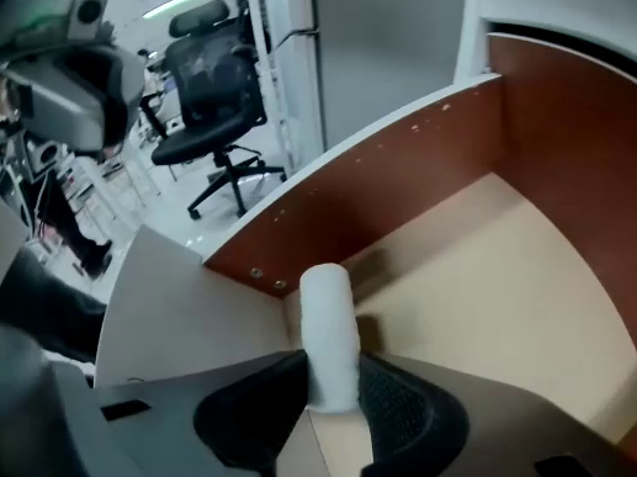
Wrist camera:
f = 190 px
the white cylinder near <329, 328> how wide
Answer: About 33 millimeters, judging by the image.
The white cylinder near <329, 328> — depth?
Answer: I'd estimate 105 millimeters.
